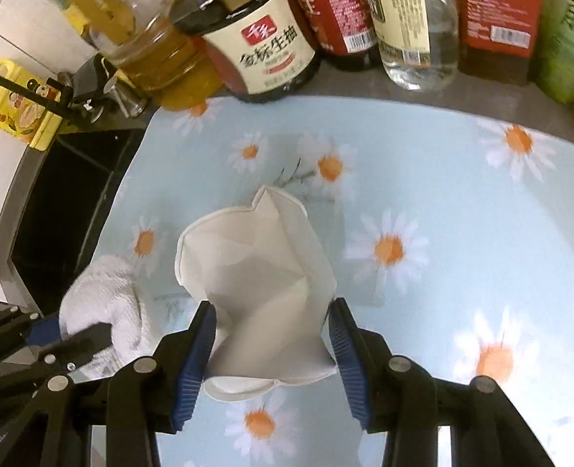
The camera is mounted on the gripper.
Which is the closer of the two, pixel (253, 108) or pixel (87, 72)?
pixel (253, 108)
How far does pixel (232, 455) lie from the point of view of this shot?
roughly 18.0 centimetres
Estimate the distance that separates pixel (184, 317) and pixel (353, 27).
roughly 26.7 centimetres
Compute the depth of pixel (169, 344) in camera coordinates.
roughly 8.5 centimetres
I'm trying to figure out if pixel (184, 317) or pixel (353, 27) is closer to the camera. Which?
pixel (353, 27)
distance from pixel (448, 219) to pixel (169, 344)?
roughly 17.4 centimetres
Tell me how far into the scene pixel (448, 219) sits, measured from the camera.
roughly 17.6 centimetres
